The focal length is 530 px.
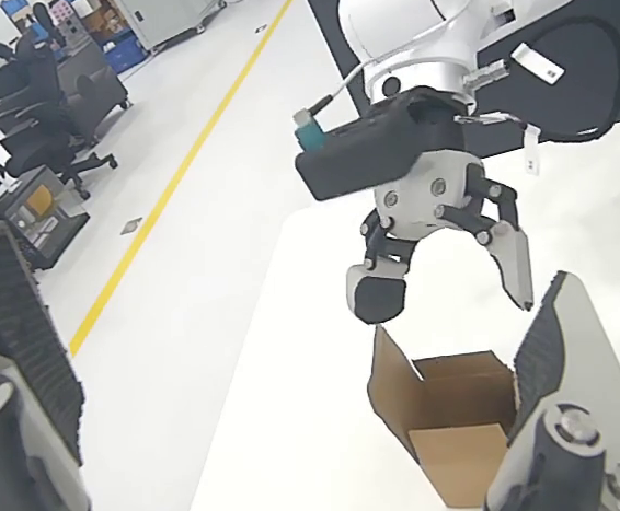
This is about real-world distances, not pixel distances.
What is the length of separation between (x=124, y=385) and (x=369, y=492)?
1.570m

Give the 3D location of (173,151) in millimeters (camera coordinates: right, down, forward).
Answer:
(-902, -690, 3418)

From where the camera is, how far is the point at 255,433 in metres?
0.623

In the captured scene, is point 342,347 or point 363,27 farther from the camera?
point 342,347

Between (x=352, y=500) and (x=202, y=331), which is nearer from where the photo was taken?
(x=352, y=500)

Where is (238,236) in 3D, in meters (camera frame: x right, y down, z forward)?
(-0.315, -0.082, 2.296)

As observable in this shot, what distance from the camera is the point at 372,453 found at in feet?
1.783

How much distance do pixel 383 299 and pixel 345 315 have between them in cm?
30.3

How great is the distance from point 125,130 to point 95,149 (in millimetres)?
296

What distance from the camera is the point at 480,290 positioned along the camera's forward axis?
2.074ft

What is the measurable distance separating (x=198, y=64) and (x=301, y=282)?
4.553m

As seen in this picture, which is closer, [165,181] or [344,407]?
[344,407]

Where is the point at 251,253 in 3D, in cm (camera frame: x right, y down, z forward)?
(-24.2, -0.9, 216.2)

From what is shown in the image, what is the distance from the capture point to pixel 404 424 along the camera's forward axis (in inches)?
16.99

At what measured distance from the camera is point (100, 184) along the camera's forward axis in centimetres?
362.2

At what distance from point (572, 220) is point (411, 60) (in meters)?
0.368

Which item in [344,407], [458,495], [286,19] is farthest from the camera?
[286,19]

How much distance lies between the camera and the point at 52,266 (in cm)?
293.2

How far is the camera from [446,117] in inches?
14.05

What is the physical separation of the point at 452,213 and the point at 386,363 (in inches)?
5.55

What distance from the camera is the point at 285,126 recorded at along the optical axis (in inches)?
115.82

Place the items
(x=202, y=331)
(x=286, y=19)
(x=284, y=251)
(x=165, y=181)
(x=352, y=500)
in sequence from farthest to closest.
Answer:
(x=286, y=19) → (x=165, y=181) → (x=202, y=331) → (x=284, y=251) → (x=352, y=500)

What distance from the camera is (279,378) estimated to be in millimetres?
672
